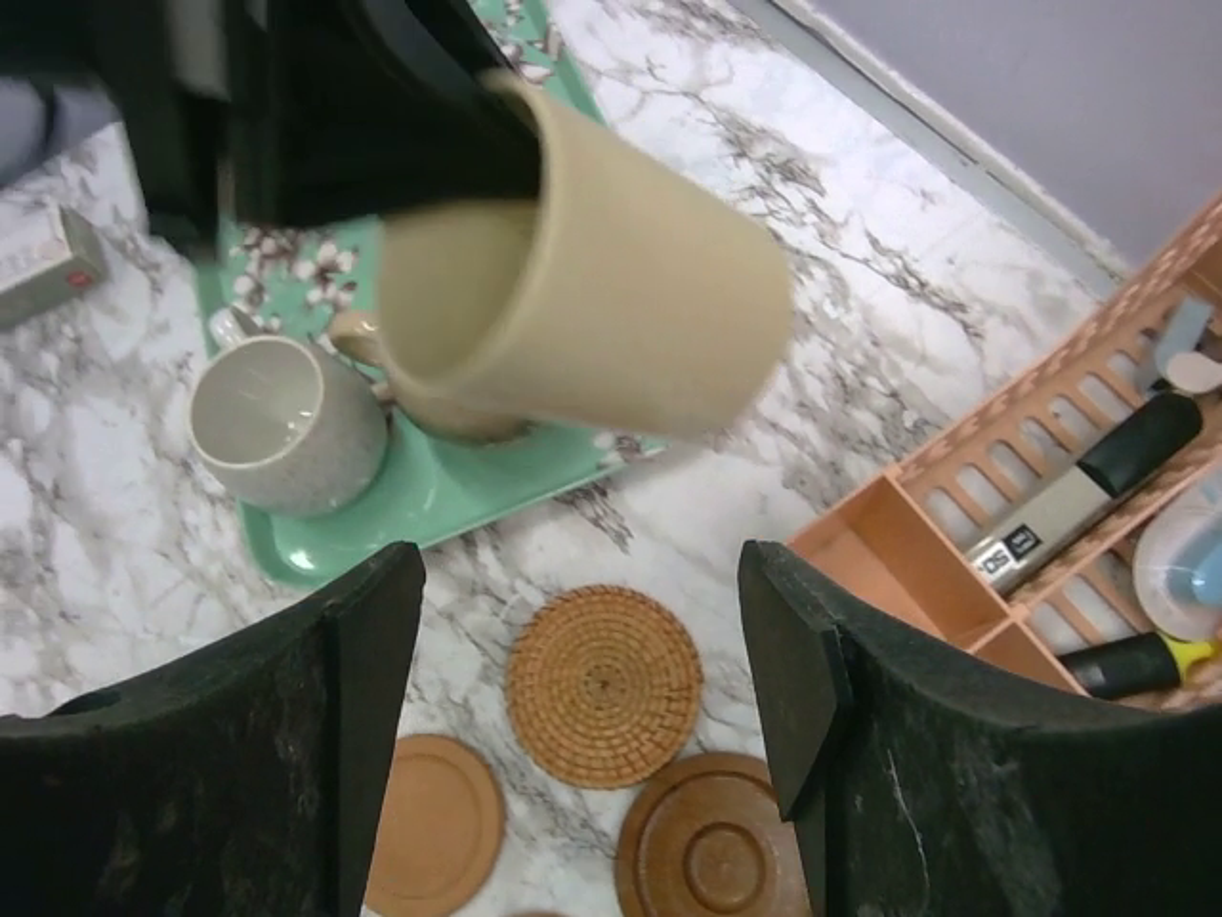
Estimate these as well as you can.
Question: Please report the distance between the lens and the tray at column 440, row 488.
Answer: 45.9 centimetres

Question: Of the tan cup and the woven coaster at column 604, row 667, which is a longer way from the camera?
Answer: the woven coaster

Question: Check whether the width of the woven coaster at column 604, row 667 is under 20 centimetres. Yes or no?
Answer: yes

